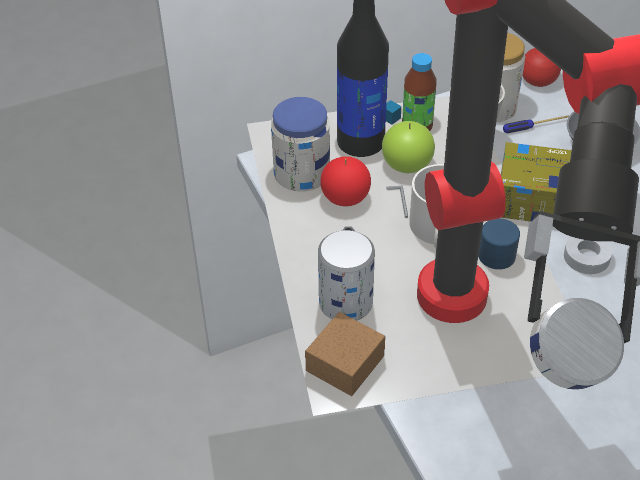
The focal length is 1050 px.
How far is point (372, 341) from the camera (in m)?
1.333
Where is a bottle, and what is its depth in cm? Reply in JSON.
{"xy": [420, 91], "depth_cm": 160.7}
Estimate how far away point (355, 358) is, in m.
1.315
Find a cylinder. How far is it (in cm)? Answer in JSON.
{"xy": [499, 243], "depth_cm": 143.7}
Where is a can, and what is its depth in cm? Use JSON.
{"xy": [346, 274], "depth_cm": 133.5}
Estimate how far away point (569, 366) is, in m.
0.986
